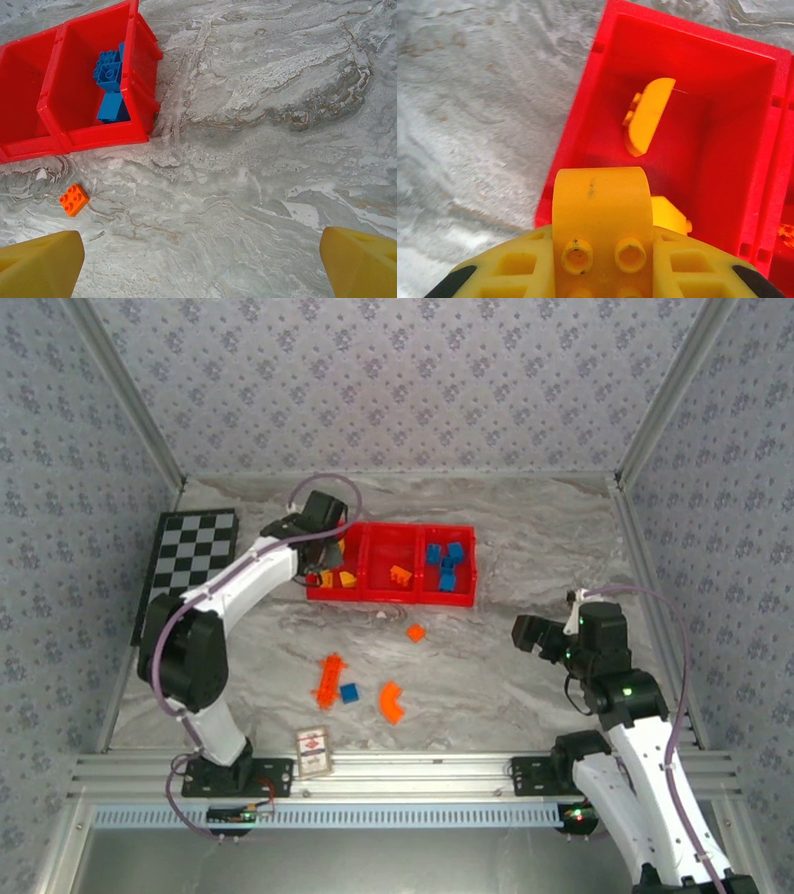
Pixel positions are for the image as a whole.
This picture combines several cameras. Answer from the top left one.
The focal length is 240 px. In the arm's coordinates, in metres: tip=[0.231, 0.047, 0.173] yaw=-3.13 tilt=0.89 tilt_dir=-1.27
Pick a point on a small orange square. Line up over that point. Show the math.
Small orange square: at (74, 199)
Where the gripper would land: (257, 246)
Error right in the image ≈ -0.227 m
Error up in the image ≈ 0.062 m
Image right, in the arm's axes = (cos(yaw), sin(yaw)) = (cos(-3.13), sin(-3.13)) = (-1.000, -0.012)
Image up, in the arm's axes = (-sin(yaw), cos(yaw)) = (0.012, -1.000)
Move = error right × image right + error up × image up = -0.227 × (-1.000, -0.012) + 0.062 × (0.012, -1.000) = (0.228, -0.059) m
Goal = tip + move = (0.231, 0.047) + (0.228, -0.059) = (0.459, -0.012) m
Distance to move = √(0.228² + (-0.059)²) = 0.236 m
Lined up to begin with (within 0.02 m)? 0.236 ≥ 0.02, so no
